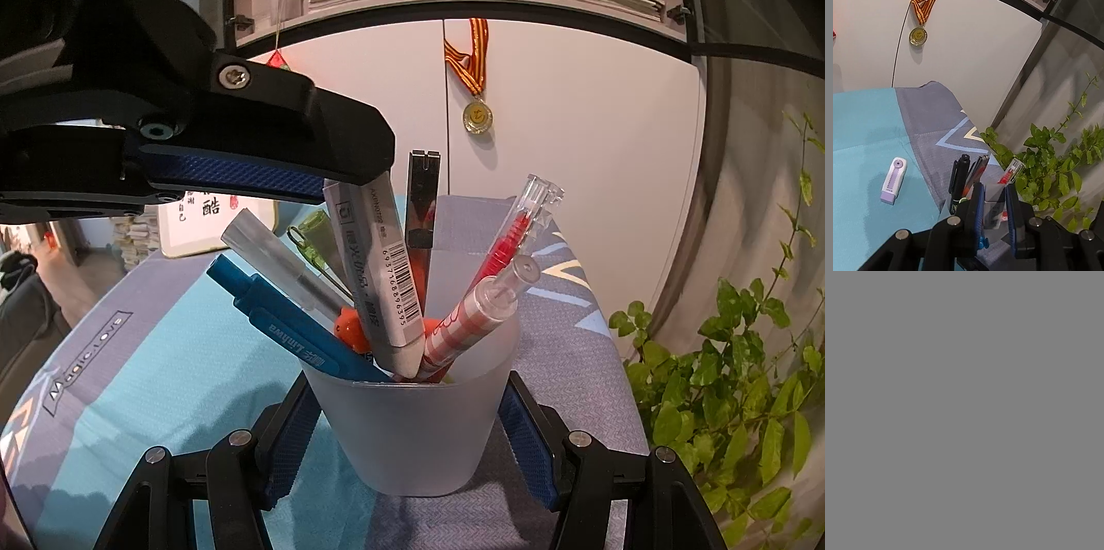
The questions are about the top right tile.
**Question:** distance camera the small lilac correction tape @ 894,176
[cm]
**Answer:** 23.2 cm.

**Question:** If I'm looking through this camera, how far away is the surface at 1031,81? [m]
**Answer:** 0.772 m.

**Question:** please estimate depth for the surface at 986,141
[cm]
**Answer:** 62.8 cm.

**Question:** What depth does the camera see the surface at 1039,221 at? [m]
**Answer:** 0.070 m.

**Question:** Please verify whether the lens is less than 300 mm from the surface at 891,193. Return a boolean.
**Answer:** True

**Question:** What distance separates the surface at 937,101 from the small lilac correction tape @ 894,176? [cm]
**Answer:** 24.5 cm.

